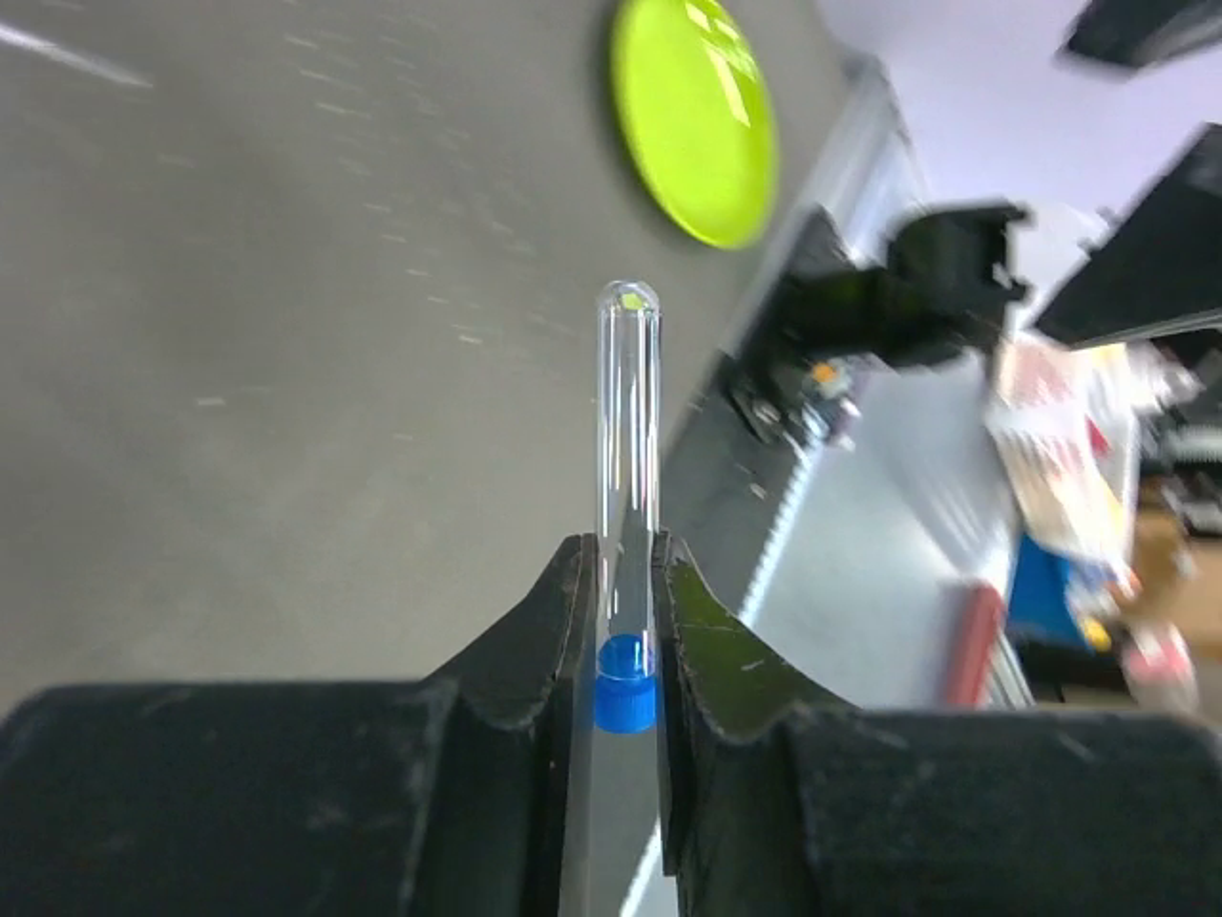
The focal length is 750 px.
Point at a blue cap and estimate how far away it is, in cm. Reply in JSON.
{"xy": [625, 692], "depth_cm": 14.7}
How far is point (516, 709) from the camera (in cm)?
6.8
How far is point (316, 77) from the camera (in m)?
0.276
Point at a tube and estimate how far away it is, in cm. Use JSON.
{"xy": [631, 316], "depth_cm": 13.6}
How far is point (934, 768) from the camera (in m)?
0.031
